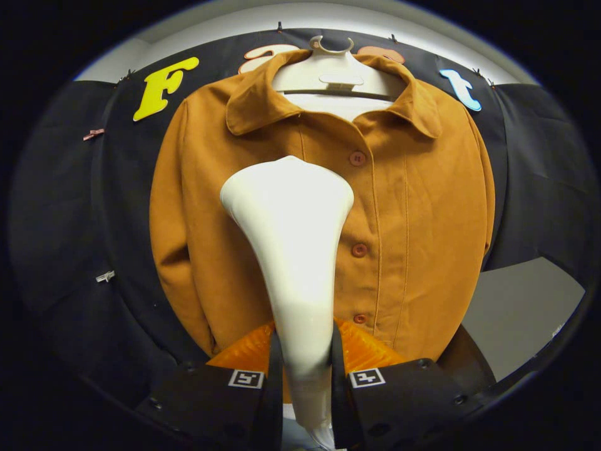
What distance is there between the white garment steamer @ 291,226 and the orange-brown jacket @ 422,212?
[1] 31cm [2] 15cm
[2] 15cm

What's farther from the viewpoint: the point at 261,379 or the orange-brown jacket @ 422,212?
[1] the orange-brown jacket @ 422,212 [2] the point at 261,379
[1] the orange-brown jacket @ 422,212

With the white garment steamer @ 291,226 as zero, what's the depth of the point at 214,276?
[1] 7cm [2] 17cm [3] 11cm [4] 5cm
[1] 7cm

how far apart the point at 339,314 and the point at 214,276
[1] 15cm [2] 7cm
[1] 15cm

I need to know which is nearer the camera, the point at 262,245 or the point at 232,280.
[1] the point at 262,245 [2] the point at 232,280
[1] the point at 262,245

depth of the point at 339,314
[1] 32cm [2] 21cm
[2] 21cm

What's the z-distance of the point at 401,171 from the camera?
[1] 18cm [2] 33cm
[1] 18cm

